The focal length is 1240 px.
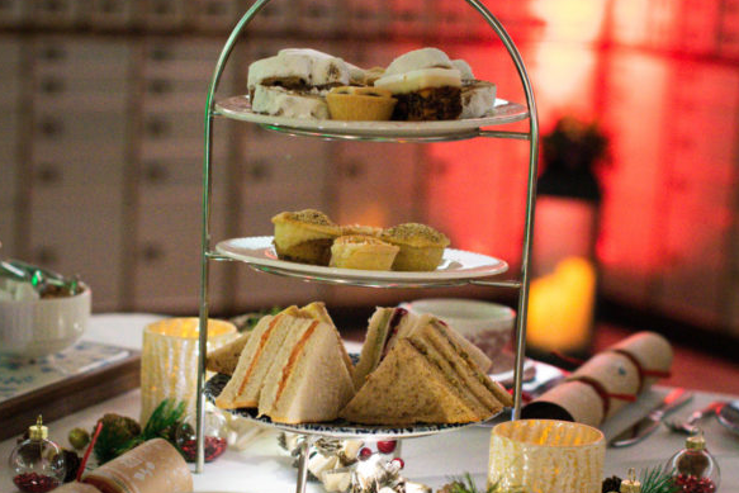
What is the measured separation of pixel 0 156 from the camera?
393cm

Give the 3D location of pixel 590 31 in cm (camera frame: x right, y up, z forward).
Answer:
(91, 88, 518)

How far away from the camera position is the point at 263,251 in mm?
1236

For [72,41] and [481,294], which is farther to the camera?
[481,294]

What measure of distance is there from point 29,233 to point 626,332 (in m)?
2.36

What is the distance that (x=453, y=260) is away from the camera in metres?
1.29

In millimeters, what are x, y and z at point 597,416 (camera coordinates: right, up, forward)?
(261, -195, 1414)

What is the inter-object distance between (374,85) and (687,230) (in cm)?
368

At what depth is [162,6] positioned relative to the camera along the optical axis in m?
4.18

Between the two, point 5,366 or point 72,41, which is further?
point 72,41

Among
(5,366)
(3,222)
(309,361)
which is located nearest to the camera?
(309,361)

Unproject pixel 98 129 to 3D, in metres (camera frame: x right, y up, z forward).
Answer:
(-0.90, 0.39, 4.11)

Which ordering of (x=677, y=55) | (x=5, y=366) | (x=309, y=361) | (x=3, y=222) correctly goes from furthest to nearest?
1. (x=677, y=55)
2. (x=3, y=222)
3. (x=5, y=366)
4. (x=309, y=361)

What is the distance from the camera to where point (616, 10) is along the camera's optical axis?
5.21 m

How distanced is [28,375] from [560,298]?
327 cm

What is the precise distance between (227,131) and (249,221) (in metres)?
0.34

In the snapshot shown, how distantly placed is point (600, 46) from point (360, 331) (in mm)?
1915

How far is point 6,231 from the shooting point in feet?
13.0

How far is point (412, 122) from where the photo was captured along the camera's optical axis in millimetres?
1125

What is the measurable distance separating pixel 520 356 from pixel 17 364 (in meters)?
0.63

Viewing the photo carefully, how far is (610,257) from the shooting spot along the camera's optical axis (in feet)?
17.0

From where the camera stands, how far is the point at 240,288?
4419 mm

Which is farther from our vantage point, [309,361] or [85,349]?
[85,349]
